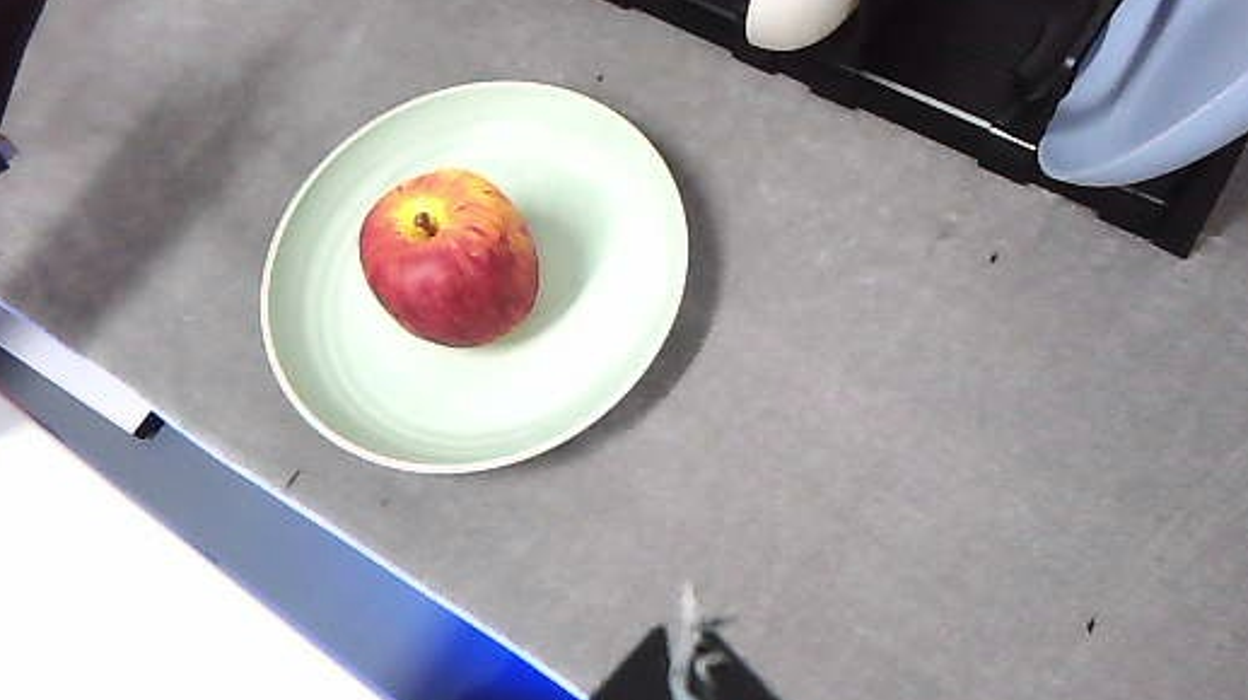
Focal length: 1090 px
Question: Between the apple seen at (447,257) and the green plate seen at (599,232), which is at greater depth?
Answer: That would be the green plate.

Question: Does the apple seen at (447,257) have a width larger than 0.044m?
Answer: Yep

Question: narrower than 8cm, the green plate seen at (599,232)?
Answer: Nope

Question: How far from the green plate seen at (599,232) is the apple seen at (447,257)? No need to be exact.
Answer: 4in or so.

